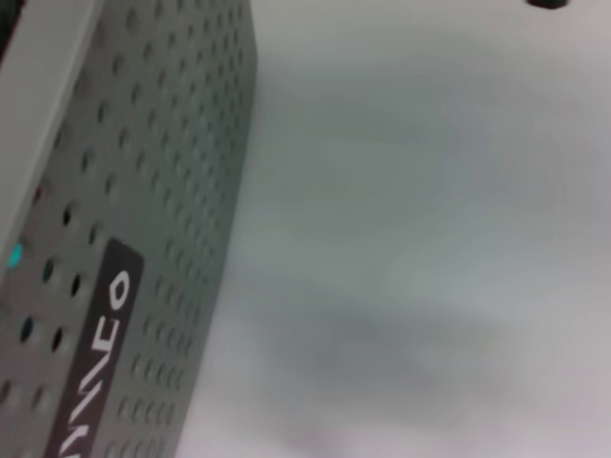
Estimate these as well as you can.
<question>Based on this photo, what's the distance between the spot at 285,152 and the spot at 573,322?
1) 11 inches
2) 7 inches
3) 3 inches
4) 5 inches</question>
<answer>4) 5 inches</answer>
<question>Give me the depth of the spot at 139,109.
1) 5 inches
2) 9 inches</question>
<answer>1) 5 inches</answer>
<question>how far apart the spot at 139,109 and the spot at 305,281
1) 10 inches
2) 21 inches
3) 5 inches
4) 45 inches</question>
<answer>3) 5 inches</answer>
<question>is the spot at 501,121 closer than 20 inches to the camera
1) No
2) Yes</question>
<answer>2) Yes</answer>
